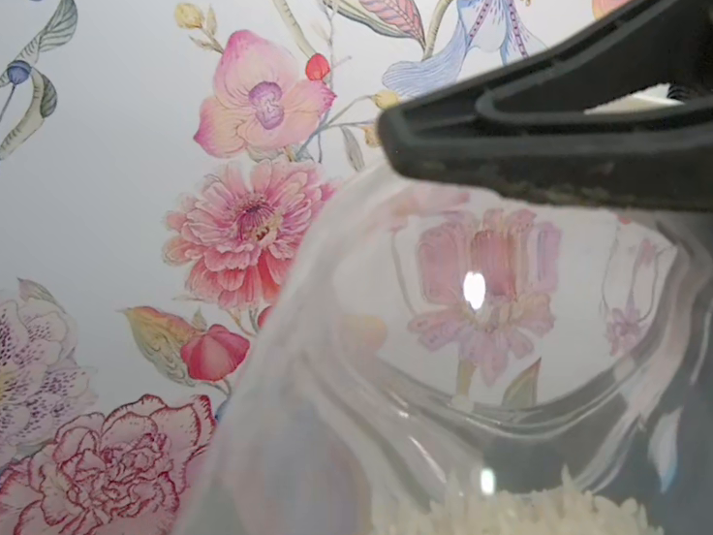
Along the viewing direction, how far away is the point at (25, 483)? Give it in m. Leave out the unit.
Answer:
0.524
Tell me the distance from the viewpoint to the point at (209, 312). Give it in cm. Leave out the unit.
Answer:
52.9
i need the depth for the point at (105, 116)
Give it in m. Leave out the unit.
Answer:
0.478
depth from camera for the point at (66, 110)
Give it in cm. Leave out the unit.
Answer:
47.1
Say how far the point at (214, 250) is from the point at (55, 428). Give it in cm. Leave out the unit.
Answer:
14.3
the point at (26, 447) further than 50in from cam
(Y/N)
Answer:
N
